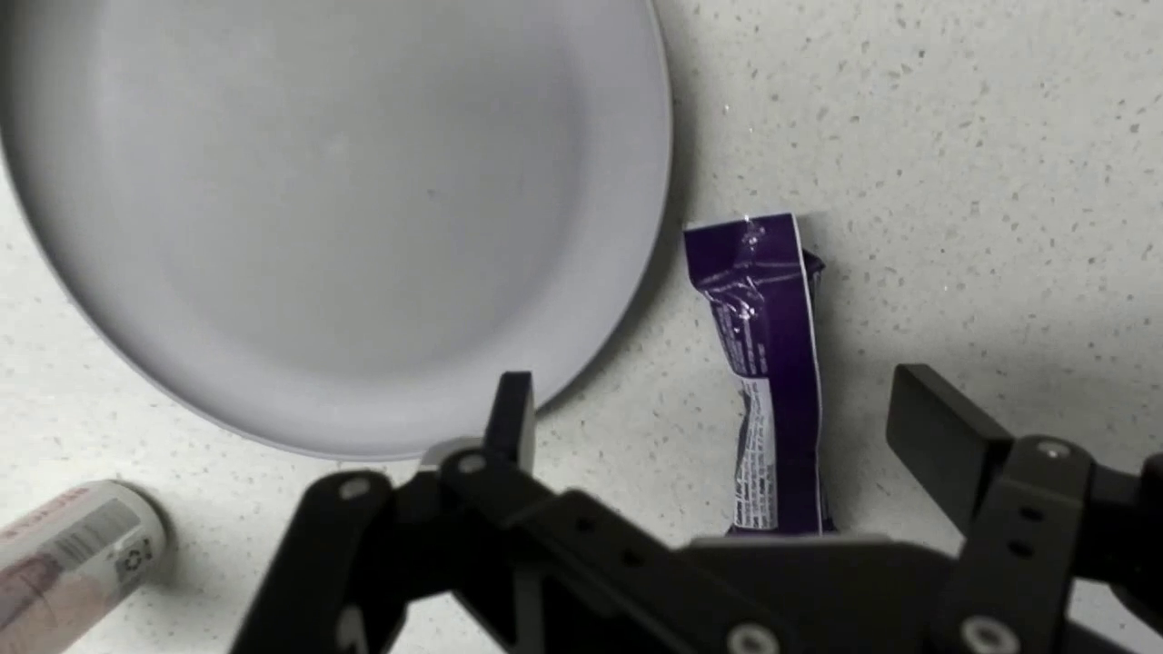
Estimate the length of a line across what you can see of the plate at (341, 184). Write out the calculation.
Real size ~ 25.5 cm
Opposite edges: (32, 229), (657, 229)
Size in the image = 657 - 32 = 625 px
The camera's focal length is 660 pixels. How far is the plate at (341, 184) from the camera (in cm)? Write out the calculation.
Distance from the camera = focal length * real size / size in the image = 660 * 25.5 / 625 = 26.9 cm
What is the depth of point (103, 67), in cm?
26.4
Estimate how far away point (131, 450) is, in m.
0.32
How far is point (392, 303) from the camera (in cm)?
27.9
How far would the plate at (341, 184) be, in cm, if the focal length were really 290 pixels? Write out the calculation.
Distance from the camera = focal length * real size / size in the image = 290 * 25.5 / 625 = 11.8 cm
